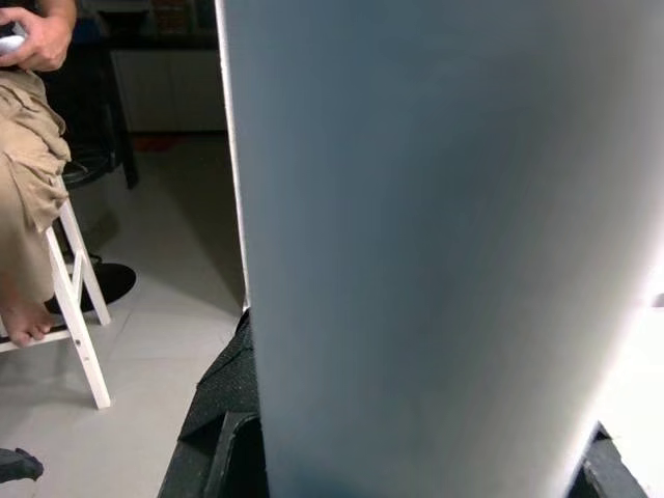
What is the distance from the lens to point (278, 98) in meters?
0.065

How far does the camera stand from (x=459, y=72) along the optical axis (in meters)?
0.050

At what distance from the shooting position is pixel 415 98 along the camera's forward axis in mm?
51

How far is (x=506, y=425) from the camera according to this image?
0.076 metres

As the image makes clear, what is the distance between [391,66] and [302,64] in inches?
0.68

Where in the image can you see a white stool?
[78, 311]

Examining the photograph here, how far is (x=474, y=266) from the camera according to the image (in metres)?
0.054

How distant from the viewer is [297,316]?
75mm

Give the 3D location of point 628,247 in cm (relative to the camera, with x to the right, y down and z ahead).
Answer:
(3.9, 0.1, 5.5)

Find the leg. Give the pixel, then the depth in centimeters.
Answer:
(436,238), 5.6 centimeters

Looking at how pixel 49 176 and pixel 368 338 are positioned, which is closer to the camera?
pixel 368 338

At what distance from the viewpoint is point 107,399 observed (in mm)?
1084

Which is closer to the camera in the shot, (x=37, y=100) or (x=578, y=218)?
(x=578, y=218)

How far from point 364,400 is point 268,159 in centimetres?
4.7

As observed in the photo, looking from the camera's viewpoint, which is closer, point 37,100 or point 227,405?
point 227,405

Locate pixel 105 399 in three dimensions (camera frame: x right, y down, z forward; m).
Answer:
(-0.590, 0.411, 1.079)

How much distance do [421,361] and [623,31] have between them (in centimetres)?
5.3

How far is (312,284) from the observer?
0.071 m

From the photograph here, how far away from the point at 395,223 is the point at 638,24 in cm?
3.7
